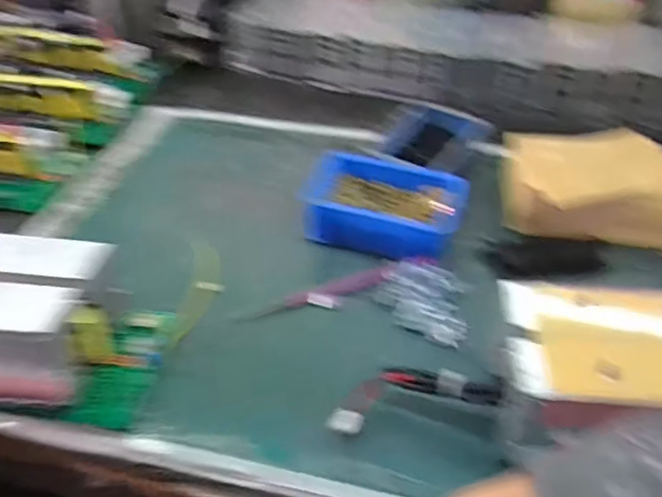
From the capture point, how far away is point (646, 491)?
228 millimetres

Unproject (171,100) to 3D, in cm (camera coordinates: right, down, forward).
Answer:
(-28.0, -26.0, 102.7)

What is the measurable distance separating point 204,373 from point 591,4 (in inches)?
29.15

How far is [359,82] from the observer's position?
0.846 m

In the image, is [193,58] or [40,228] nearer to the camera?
[40,228]

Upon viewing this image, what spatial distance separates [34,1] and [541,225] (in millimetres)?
992

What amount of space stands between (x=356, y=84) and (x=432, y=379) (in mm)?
525

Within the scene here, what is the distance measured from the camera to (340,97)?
838 mm

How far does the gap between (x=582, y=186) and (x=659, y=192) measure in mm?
72

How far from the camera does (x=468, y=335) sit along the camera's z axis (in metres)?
0.524

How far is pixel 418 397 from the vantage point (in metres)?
0.449

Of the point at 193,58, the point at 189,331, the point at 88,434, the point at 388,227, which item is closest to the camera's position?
the point at 88,434

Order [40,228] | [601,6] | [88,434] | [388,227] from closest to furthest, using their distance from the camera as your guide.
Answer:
[88,434] < [388,227] < [40,228] < [601,6]

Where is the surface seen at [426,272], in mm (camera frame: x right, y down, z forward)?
(94, 23, 573)

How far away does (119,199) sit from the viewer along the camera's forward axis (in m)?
0.692

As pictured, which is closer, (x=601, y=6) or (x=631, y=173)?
(x=631, y=173)

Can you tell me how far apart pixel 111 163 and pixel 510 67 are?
0.539 m

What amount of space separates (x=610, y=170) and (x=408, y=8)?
1.600 feet

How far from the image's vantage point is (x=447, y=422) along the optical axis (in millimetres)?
440

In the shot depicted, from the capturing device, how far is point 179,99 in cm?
102.8

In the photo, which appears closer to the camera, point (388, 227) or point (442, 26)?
point (388, 227)

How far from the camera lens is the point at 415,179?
624 millimetres

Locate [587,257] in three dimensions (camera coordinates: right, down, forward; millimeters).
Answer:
(265, 9, 607)
